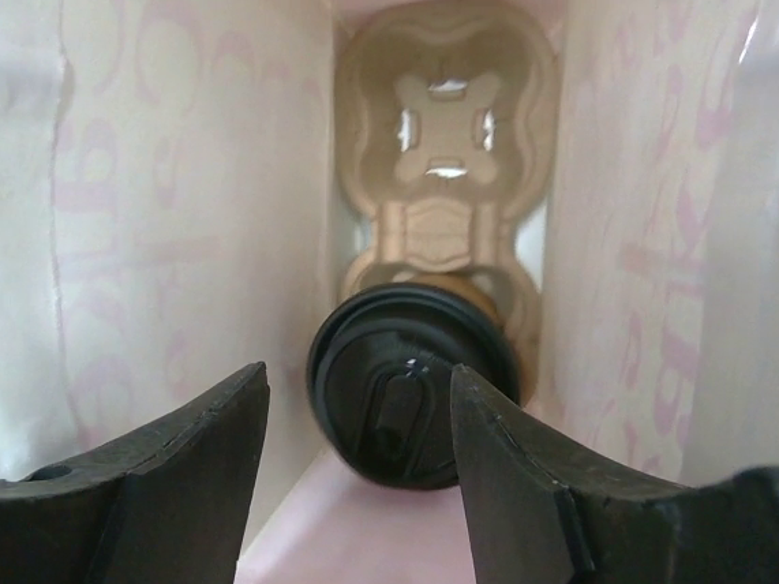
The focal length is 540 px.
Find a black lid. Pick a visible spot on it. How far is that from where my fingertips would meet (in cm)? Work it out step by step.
Where the fingertips would meet: at (356, 379), depth ≈ 14.9 cm
Black lid: at (385, 352), depth ≈ 19.1 cm
Ahead = object depth − fingertip depth = 19.1 − 14.9 = 4.2 cm
Right of the fingertips ≈ 0.9 cm
Down from the fingertips ≈ -0.4 cm
Straight-line distance = √(ahead² + right² + down²) = √(4.2² + 0.9² + (-0.4)²) = 4.3 cm
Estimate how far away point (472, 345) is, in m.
0.197
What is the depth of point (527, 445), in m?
0.088
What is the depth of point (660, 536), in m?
0.045
